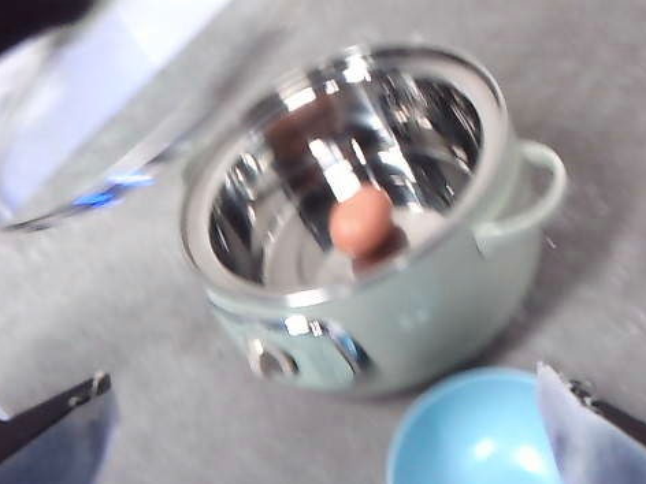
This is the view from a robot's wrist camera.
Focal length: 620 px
<question>Compared to 2.6 cm, is the brown egg wider? Format: JSON</question>
<answer>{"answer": true}</answer>
<question>Please tell me the depth of the brown egg as seen from the camera. Use centimeters. Format: JSON</question>
<answer>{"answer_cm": 44.6}</answer>
